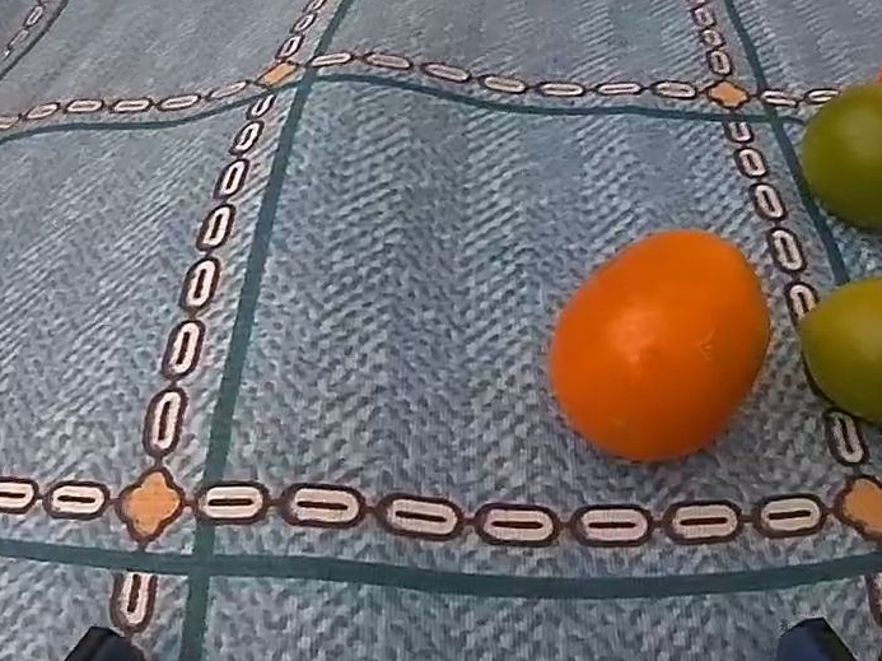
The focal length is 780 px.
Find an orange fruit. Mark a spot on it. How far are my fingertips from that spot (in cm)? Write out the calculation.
Where the fingertips would meet: at (456, 612), depth ≈ 13.1 cm
Orange fruit: at (659, 345), depth ≈ 11.4 cm
Forward = object depth - fingertip depth = 11.4 - 13.1 = -1.7 cm
Right of the fingertips ≈ 3.0 cm
Down from the fingertips ≈ -4.4 cm
Distance = √(forward² + right² + down²) = √((-1.7)² + 3.0² + (-4.4)²) = 5.6 cm
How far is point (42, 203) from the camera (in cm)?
18.0
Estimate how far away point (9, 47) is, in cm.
23.9
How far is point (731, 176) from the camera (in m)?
0.179
